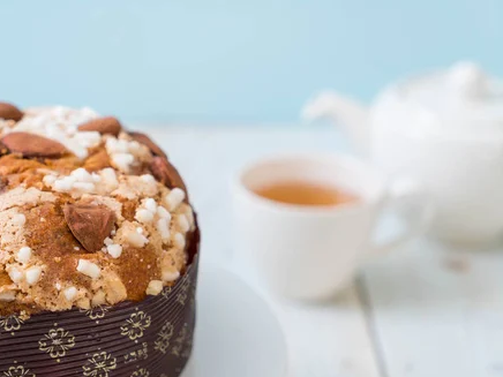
Camera distance of the teapot spout?
A: 107.7 cm
B: 76.6 cm
B
wondering how long the teacup handle is
A: 4.7 cm
B: 8.2 cm
C: 2.6 cm
A
How wide is the white teacup, so I know how far to open the claw?
A: 4.1 cm
B: 7.4 cm
C: 23.8 cm
D: 13.2 cm
B
To grasp the teacup handle, what opening width is needed?
A: 1.0 cm
B: 2.7 cm
C: 1.6 cm
B
